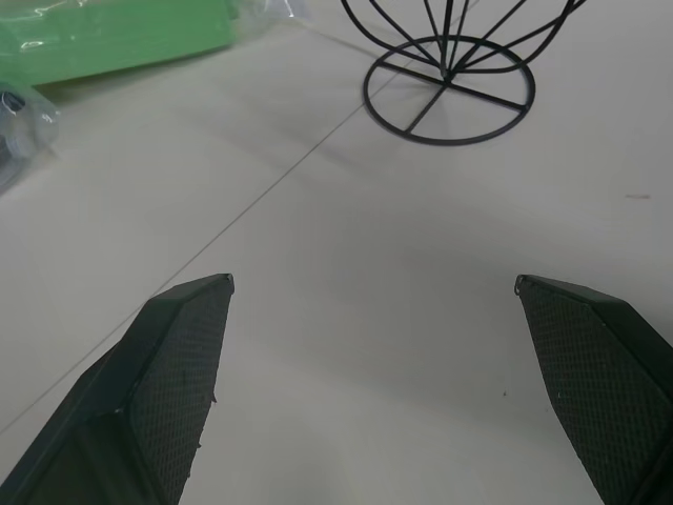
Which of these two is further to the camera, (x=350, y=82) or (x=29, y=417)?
(x=350, y=82)

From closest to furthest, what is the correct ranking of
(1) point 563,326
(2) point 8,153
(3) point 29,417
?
1. (1) point 563,326
2. (3) point 29,417
3. (2) point 8,153

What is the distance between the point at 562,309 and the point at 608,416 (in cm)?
2.1

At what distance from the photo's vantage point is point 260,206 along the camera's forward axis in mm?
282

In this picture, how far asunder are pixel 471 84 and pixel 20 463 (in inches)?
13.37

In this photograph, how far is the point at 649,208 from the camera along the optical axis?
9.38 inches

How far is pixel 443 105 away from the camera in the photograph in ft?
1.016

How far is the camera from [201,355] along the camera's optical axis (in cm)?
8.0

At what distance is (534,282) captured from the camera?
3.72 inches

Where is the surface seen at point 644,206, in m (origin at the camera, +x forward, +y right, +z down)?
(0.240, 0.180, -0.028)

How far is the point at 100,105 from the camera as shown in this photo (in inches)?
14.29

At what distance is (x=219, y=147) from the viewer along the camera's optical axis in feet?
1.041

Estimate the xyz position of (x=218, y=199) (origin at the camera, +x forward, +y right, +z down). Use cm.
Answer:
(29.0, -8.3, -3.9)

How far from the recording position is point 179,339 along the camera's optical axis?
2.78 inches

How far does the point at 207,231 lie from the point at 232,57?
192 mm

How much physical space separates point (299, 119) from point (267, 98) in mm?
40

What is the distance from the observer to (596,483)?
7.1 centimetres

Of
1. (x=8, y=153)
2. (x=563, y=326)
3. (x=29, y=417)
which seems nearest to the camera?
(x=563, y=326)

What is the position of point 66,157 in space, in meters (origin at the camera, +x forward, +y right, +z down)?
(0.334, -0.220, -0.080)

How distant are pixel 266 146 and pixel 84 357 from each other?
18.4cm

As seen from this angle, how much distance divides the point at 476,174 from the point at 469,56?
0.124m

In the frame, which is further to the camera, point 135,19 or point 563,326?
point 135,19
